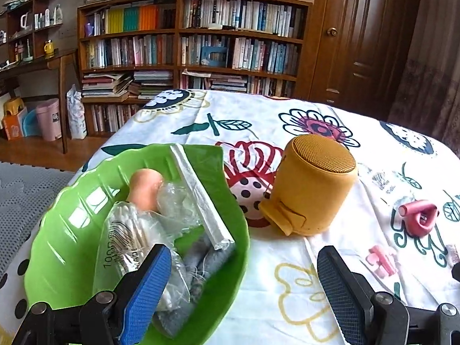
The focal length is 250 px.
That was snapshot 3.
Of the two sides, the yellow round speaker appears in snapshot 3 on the right.
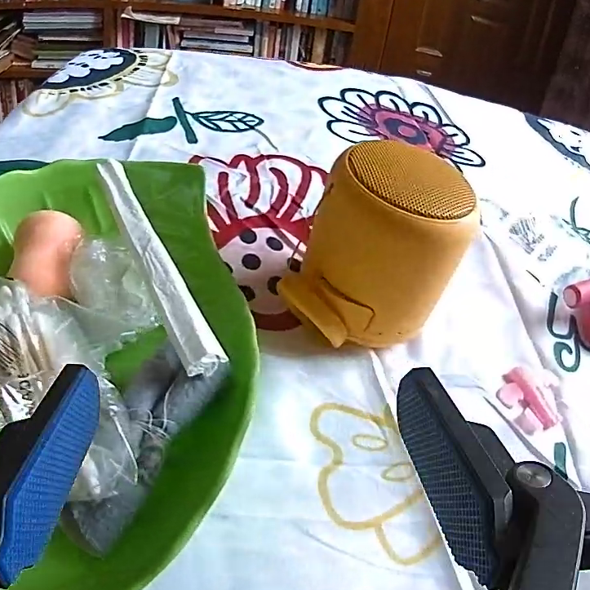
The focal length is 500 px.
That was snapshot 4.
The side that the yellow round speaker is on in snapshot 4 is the right.
